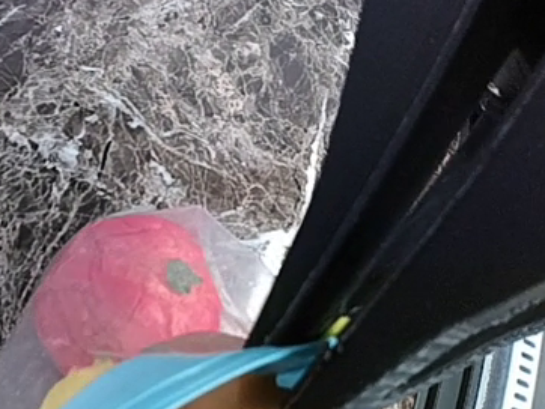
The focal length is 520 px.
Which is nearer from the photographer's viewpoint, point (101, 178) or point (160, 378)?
point (160, 378)

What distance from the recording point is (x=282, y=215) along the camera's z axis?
0.956 ft

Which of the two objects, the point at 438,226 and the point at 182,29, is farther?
the point at 182,29

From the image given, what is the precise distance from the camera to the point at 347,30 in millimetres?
362

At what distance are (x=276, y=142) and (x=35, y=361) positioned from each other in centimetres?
18.0

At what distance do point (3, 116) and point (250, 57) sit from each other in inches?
5.97

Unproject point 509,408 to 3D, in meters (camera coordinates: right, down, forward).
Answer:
(0.182, 0.145, 0.338)

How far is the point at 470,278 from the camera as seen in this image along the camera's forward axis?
4.8cm

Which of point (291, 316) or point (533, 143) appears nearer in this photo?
point (533, 143)

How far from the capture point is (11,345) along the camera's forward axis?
0.206 m

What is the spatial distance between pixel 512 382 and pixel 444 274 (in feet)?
1.181

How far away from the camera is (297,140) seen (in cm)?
31.1

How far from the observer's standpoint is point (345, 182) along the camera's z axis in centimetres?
6.3

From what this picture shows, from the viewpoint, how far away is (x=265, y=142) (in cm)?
30.1

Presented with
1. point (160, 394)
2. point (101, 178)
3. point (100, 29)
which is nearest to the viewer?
point (160, 394)

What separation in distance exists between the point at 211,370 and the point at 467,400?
0.311 metres

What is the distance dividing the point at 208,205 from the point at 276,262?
0.048 meters

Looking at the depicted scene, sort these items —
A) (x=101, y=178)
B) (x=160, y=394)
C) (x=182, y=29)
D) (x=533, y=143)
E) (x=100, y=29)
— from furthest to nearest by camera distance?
(x=182, y=29) > (x=100, y=29) > (x=101, y=178) > (x=160, y=394) > (x=533, y=143)

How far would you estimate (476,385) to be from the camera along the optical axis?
0.327 m

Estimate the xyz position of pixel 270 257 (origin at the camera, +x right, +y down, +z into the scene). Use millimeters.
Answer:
(-1, 29, 281)

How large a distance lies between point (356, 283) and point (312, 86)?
27.2 cm

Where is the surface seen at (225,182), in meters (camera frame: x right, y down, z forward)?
(-0.026, -0.012, 0.281)

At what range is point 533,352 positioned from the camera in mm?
365
